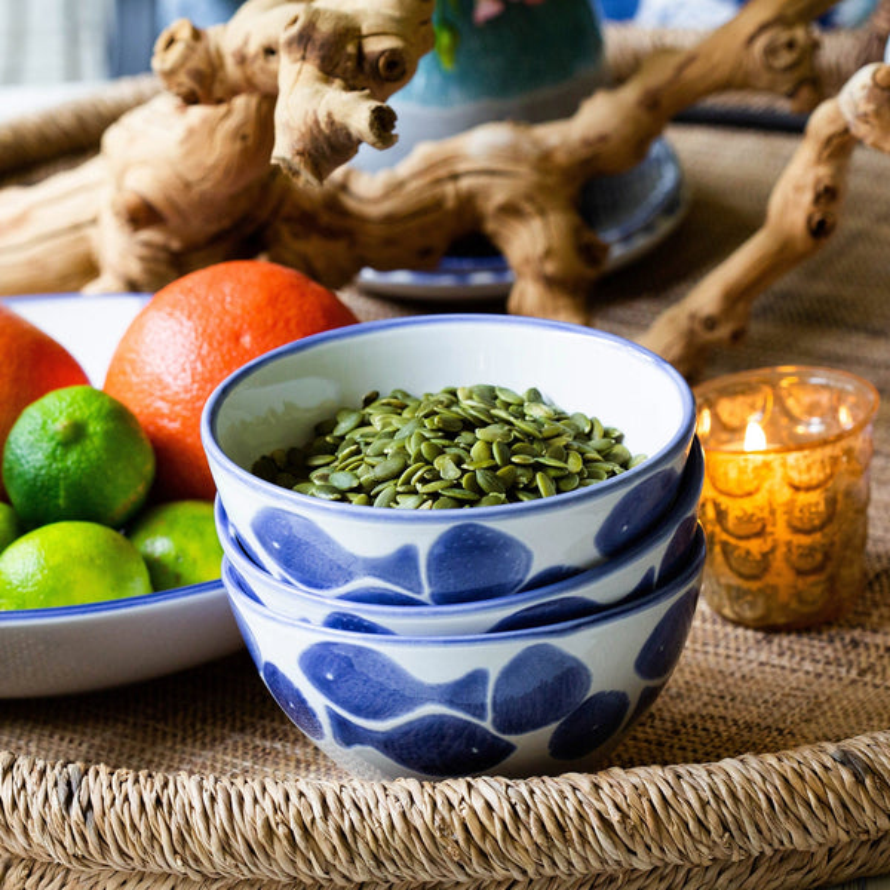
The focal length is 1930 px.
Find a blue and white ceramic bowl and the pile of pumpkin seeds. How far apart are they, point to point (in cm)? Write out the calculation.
Blue and white ceramic bowl: pixel (447, 533), depth ≈ 55.0 cm
Pile of pumpkin seeds: pixel (451, 450), depth ≈ 59.5 cm
Offset in the image plane ≈ 2.4 cm
Depth offset = 59.5 - 55.0 = 4.5 cm
Straight-line distance = √(offset in the image plane² + depth offset²) = √(2.4² + 4.5²) = 5.1 cm
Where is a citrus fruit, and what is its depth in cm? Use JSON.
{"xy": [208, 352], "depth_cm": 68.7}
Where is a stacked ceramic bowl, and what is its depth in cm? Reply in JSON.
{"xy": [460, 577], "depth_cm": 55.9}
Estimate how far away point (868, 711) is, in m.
0.655
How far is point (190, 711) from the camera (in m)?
0.676
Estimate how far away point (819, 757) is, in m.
0.579
